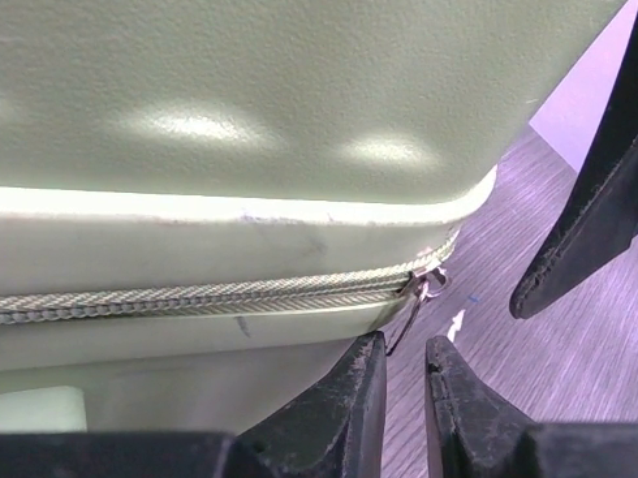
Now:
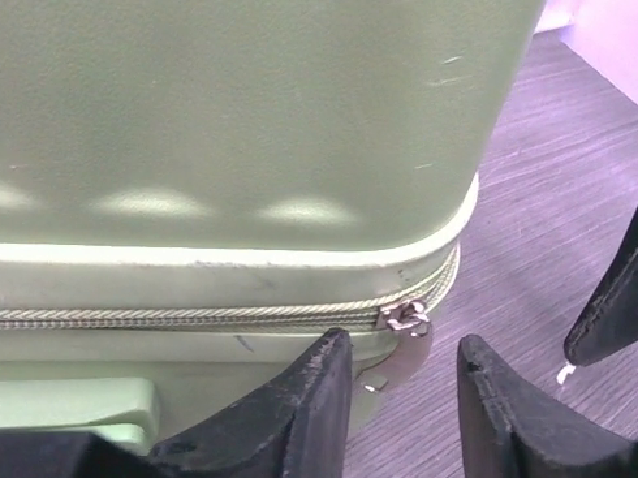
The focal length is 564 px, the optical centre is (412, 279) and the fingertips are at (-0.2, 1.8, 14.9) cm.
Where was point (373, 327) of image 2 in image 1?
[398, 294]
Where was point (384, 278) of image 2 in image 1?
[434, 237]
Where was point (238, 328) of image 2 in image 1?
[251, 307]
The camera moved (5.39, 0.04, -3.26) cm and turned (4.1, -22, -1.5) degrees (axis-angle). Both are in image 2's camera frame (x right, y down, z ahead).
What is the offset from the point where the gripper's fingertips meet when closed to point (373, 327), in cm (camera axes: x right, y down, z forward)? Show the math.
Match in image 1: (398, 294)
Lens distortion: small
Without the rotation = (398, 294) rotated by (-4.1, 22, 1.5) degrees = (623, 340)
Disparity in x = 623 - 373 = 250 px
Pixels from centre = 623 - 412 = 211 px
Depth = (focal length · move right - pixels from centre · move ahead) / disparity = (564 · 5.39 - 211 · (-3.26)) / 250 = (3039.96 - (-687.86)) / 250 = 3727.82 / 250 = 14.9 cm
Right of the camera = (x - centre x) · depth / focal length = (373 - 412) · 14.9 / 564 = -1.0 cm
Down from the camera = (y - centre y) · depth / focal length = (327 - 279) · 14.9 / 564 = 1.3 cm
Offset = (right, down, depth) - fingertips = (-1.0, 1.3, 14.9) - (-0.2, 1.8, 14.9) = (-0.8, -0.5, 0.0) cm
If I closed now, would that point be between the fingertips? yes
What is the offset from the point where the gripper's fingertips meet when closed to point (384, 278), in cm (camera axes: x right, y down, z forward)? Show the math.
Match in image 1: (434, 237)
Lens distortion: small
Without the rotation = (434, 237) rotated by (-4.1, 22, 1.5) degrees = (666, 280)
Disparity in x = 666 - 384 = 282 px
Pixels from centre = 666 - 412 = 254 px
Depth = (focal length · move right - pixels from centre · move ahead) / disparity = (564 · 5.39 - 254 · (-3.26)) / 282 = (3039.96 - (-828.04)) / 282 = 3868 / 282 = 13.7 cm
Right of the camera = (x - centre x) · depth / focal length = (384 - 412) · 13.7 / 564 = -0.7 cm
Down from the camera = (y - centre y) · depth / focal length = (278 - 279) · 13.7 / 564 = 0.0 cm
Offset = (right, down, depth) - fingertips = (-0.7, 0.0, 13.7) - (-0.2, 1.8, 14.9) = (-0.5, -1.8, -1.2) cm
If I closed now, would that point be between the fingertips? no
